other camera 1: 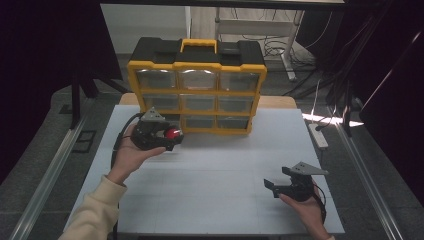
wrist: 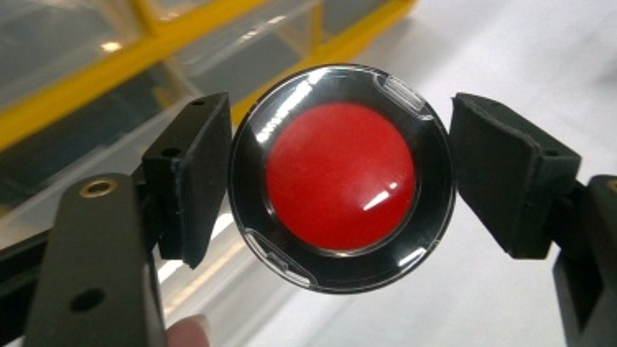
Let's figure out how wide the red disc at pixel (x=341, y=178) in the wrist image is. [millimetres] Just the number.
37
